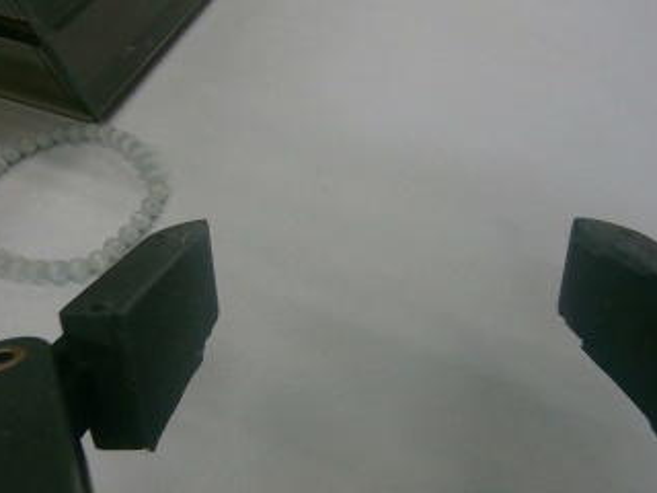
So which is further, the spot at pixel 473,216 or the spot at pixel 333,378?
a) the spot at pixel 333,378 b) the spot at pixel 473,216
b) the spot at pixel 473,216
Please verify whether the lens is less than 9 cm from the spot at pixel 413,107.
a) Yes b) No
b) No
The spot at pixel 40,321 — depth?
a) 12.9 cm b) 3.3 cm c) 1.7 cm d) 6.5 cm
a) 12.9 cm
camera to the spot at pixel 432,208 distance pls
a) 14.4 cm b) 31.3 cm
a) 14.4 cm
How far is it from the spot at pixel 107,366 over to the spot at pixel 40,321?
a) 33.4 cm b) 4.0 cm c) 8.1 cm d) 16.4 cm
c) 8.1 cm
